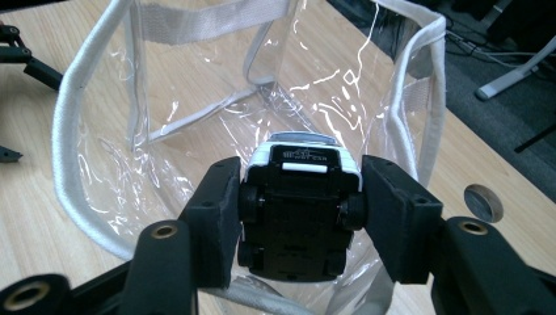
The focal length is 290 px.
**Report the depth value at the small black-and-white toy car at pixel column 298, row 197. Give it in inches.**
3.6

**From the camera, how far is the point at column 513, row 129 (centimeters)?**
131.2

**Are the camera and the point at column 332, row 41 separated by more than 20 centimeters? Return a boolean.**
true

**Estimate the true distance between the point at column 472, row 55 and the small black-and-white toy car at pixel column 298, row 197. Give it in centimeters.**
188.2

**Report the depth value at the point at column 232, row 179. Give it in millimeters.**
88

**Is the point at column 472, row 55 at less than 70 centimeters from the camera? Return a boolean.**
false

